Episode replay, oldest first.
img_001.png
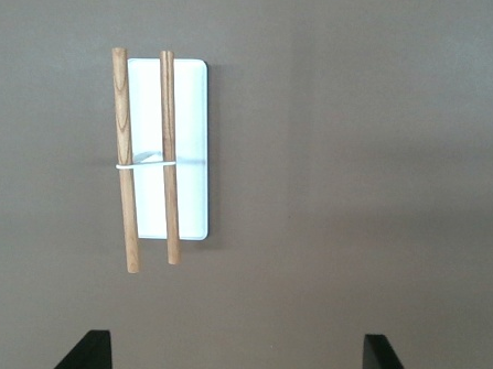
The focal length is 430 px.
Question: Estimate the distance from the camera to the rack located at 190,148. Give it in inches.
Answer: 22.6

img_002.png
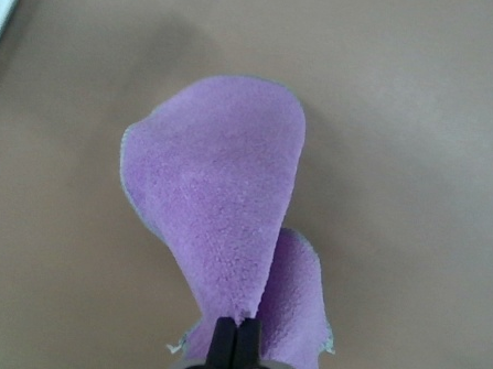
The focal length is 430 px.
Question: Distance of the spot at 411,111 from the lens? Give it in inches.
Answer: 17.4

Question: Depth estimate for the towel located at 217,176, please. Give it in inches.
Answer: 7.8

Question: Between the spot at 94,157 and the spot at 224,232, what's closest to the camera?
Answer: spot at 224,232

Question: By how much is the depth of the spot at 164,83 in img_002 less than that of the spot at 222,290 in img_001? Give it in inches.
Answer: 7.9

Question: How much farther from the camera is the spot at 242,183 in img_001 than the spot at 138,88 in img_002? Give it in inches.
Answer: 6.7

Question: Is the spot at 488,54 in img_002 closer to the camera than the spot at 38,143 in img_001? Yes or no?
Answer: Yes

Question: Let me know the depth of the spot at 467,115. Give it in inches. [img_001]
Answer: 21.3

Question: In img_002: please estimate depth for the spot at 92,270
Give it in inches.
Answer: 19.2

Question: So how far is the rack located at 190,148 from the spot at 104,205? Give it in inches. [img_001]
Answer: 5.8

